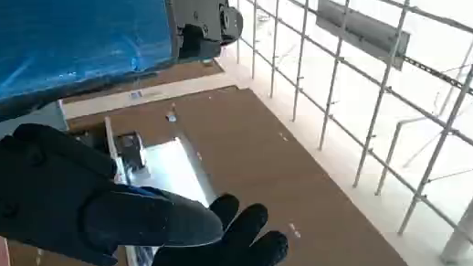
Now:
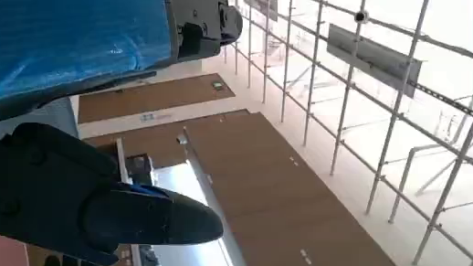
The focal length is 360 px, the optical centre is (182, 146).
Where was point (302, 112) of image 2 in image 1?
[291, 87]
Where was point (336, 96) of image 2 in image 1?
[325, 70]
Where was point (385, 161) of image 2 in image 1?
[373, 134]
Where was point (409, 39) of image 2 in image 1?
[398, 11]
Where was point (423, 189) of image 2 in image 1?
[409, 161]
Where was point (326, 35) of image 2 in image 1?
[315, 7]
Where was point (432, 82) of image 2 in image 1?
[419, 55]
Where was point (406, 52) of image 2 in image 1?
[395, 24]
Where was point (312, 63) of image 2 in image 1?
[301, 37]
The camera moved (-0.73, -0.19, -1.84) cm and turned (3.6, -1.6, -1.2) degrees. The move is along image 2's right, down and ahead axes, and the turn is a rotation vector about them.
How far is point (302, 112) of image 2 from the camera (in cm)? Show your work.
Same point in image 1: (291, 87)
Lens distortion: small
With the camera's turn undone = (291, 87) rotated by (-3.6, 1.6, 1.2) degrees = (302, 112)
Parallax in x = 302 - 302 = 0 px, too small to triangulate
Depth: about 393.7 cm
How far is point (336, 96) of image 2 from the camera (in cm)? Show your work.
Same point in image 1: (325, 70)
Lens distortion: small
With the camera's turn undone = (325, 70) rotated by (-3.6, 1.6, 1.2) degrees = (336, 96)
Parallax in x = 336 - 336 = 0 px, too small to triangulate
Depth: about 342.7 cm
